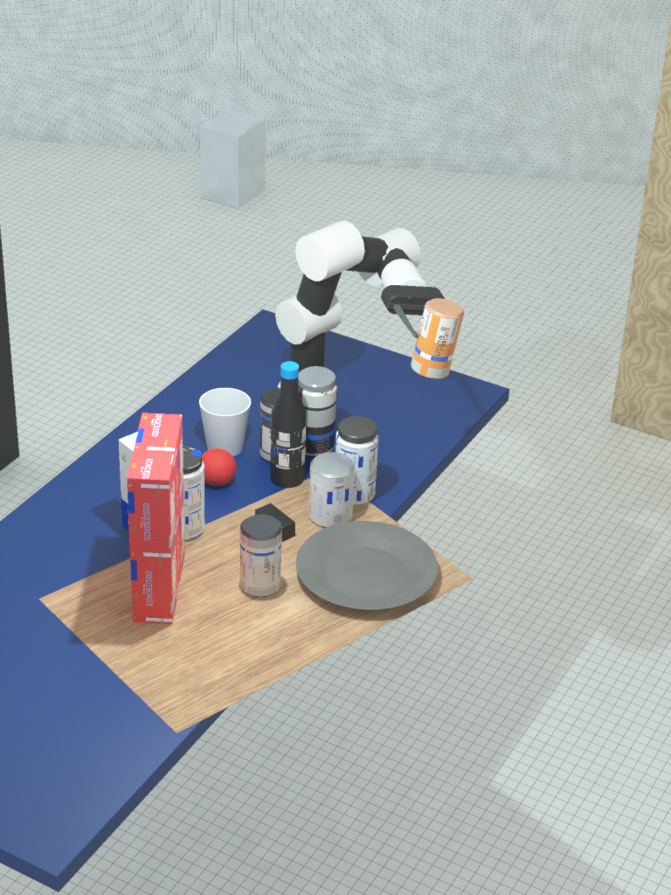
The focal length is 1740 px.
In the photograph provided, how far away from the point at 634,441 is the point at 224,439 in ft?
6.200

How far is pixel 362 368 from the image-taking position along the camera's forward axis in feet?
11.015

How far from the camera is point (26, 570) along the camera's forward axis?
110.90 inches

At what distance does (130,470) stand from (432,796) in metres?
1.312

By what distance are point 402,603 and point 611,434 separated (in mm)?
2069

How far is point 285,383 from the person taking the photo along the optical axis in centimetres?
292.4

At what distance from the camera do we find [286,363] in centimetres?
292.7

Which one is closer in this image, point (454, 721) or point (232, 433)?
point (232, 433)

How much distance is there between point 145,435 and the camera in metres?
2.653

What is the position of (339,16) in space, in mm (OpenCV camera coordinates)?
(13, -1417, 5721)

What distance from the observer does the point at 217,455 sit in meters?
2.994

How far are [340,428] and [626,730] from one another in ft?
4.003

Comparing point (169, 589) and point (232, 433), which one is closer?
point (169, 589)

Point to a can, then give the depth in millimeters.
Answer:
[437,338], 2872 millimeters

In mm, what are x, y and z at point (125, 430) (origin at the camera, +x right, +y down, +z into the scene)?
(-381, -31, 3156)

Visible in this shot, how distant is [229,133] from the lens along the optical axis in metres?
5.573

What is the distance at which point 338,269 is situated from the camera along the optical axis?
9.872ft

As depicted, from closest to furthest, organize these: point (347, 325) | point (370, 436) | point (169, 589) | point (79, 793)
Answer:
point (79, 793), point (169, 589), point (370, 436), point (347, 325)
